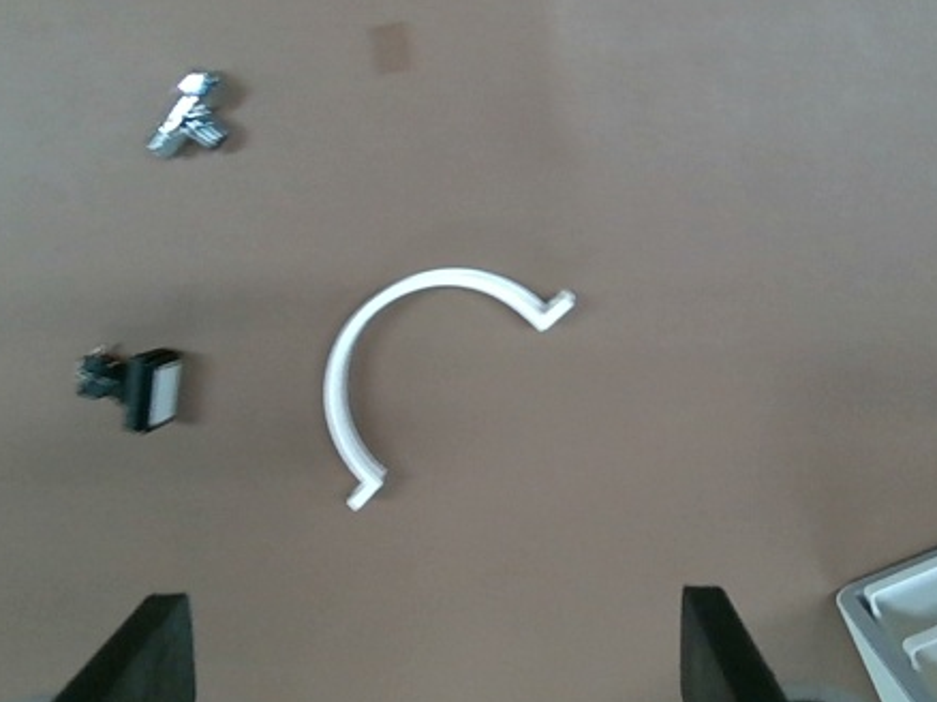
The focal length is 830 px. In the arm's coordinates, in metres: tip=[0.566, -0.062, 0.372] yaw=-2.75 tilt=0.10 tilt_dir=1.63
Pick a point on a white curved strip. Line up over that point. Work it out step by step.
White curved strip: at (512, 294)
Going straight down, the gripper lands at: (494, 287)
Error right in the image ≈ 0.011 m
Error up in the image ≈ -0.004 m
Image right, in the arm's axes = (cos(yaw), sin(yaw)) = (cos(-2.75), sin(-2.75)) = (-0.924, -0.382)
Image up, in the arm's axes = (-sin(yaw), cos(yaw)) = (0.382, -0.924)
Move = error right × image right + error up × image up = 0.011 × (-0.924, -0.382) + (-0.004) × (0.382, -0.924) = (-0.012, -0.001) m
Goal = tip + move = (0.566, -0.062) + (-0.012, -0.001) = (0.554, -0.063) m
Distance to move = √((-0.012)² + (-0.001)²) = 0.012 m
Lined up already (within 0.02 m)? 0.012 < 0.02, so yes
